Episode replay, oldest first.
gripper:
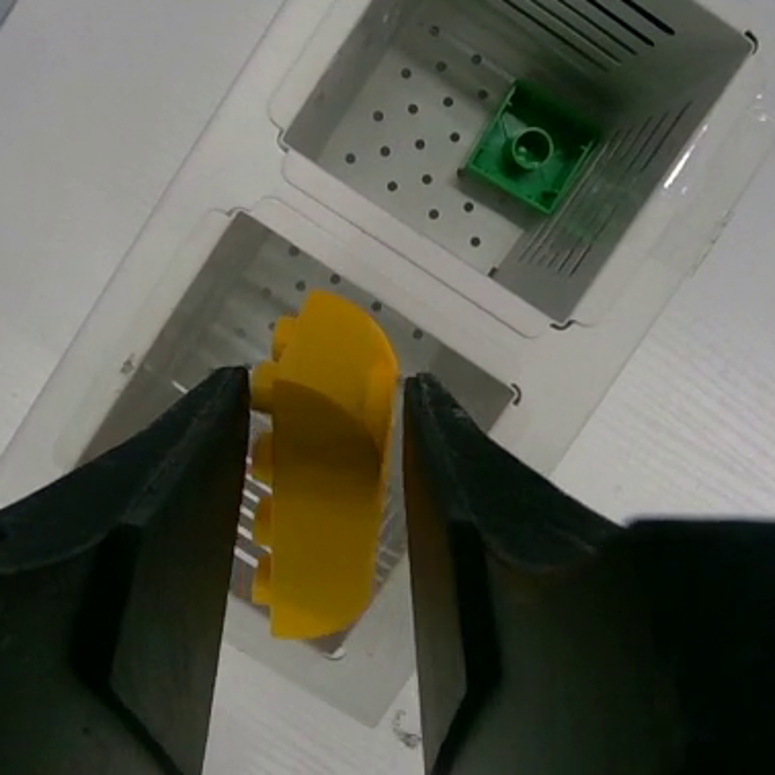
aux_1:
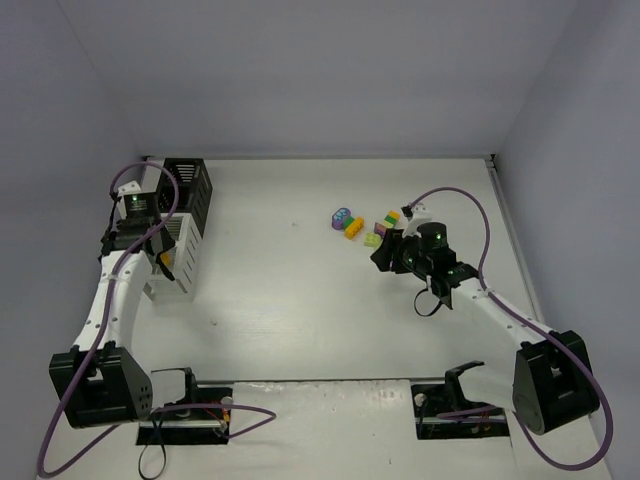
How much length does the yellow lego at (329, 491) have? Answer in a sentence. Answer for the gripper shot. At its longest, the yellow lego at (329, 491) measures roughly 60mm.
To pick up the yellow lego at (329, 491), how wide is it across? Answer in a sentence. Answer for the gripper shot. From the image, the width of the yellow lego at (329, 491) is estimated at 25mm.
